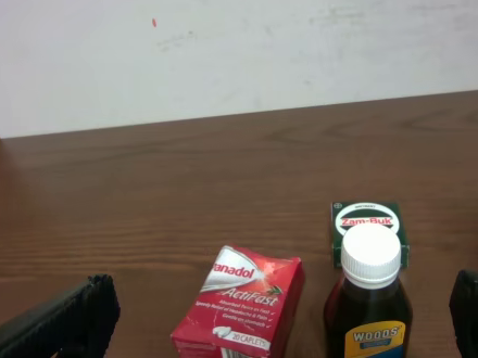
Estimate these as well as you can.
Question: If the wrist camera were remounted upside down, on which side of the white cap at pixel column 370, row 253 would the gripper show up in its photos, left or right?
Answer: Right.

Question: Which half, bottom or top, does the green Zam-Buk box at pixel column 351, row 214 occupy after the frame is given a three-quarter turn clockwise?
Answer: Top.

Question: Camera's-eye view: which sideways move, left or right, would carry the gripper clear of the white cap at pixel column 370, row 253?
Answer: Left.

